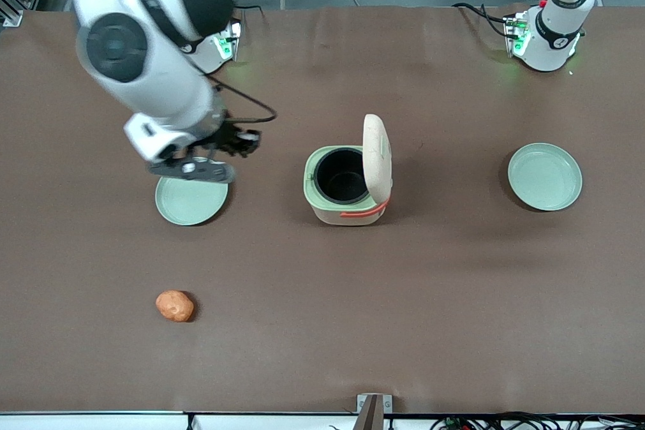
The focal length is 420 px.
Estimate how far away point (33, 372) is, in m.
0.997
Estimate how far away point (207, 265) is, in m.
1.092
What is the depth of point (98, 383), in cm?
99.0
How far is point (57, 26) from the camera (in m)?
1.370
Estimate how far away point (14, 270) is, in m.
1.087
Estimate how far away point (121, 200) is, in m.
1.153
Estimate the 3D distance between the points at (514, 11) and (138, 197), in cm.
126.4
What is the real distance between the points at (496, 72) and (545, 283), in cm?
64.7
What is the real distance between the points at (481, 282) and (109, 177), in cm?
105.3
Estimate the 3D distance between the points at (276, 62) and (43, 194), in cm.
75.7
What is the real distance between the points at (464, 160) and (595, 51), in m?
0.571
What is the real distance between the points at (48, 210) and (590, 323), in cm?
144.6
